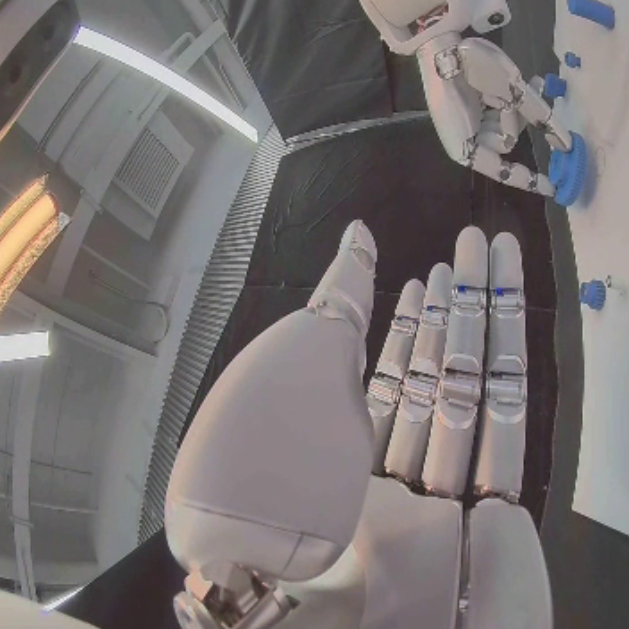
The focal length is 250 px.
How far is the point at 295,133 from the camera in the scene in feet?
4.226

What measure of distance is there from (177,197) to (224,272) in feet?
3.644

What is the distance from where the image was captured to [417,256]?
748mm

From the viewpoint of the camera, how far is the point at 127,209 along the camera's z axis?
5.354 ft

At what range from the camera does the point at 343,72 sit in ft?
3.060

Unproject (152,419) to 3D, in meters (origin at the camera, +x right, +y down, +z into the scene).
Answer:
(-1.128, 0.553, 1.414)

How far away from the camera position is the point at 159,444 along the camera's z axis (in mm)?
1291

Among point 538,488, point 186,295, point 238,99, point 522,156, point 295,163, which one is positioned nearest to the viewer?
point 538,488

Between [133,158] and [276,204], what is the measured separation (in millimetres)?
1431

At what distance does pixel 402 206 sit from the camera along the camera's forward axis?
0.834 meters

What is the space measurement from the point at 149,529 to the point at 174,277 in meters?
1.465

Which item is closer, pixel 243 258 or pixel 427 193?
pixel 427 193

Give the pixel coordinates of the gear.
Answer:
[567, 170]

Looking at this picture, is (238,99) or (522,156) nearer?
(522,156)

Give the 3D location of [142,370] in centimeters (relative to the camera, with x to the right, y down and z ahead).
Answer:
(-133.9, 32.3, 160.2)

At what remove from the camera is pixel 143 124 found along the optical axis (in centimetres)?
137.0

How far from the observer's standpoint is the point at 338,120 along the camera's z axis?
114.7 cm

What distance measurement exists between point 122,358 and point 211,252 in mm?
976

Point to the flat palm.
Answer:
[438,440]
